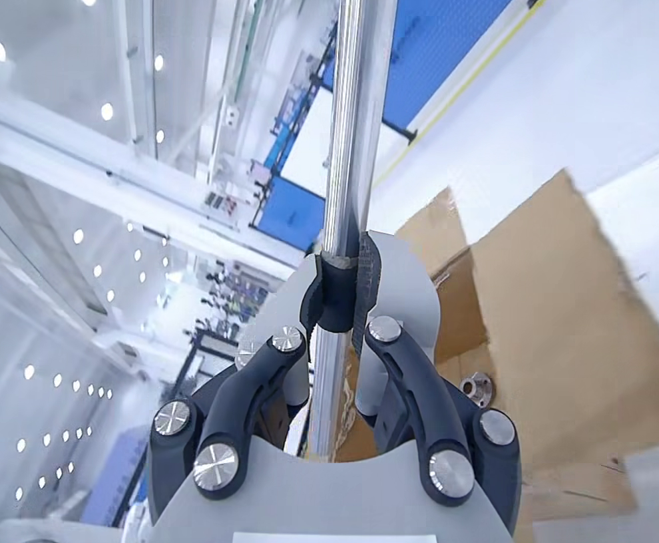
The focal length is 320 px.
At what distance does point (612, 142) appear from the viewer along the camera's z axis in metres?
1.066

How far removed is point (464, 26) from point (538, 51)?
33.91 inches

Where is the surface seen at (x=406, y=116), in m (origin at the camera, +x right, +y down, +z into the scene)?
(0.737, -1.570, 3.055)

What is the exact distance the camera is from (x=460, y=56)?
97.41 inches

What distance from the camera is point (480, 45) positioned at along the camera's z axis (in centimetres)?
241.8

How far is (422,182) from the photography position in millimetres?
2574

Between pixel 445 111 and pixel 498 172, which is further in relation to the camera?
pixel 445 111

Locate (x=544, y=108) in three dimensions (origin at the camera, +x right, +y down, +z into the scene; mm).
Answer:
(1104, -841, 1489)

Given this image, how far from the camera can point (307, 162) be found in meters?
3.873

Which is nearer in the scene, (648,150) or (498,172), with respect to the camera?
(648,150)

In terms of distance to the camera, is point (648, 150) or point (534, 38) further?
point (534, 38)

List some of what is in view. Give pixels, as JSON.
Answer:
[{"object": "smooth metal rod", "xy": [363, 109]}]

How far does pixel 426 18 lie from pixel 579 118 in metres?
1.717

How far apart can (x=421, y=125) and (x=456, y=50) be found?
0.783m

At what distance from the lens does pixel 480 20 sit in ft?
7.230

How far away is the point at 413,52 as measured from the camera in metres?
2.512

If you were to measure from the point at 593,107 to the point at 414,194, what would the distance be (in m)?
1.499

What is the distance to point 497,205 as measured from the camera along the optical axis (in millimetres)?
1573
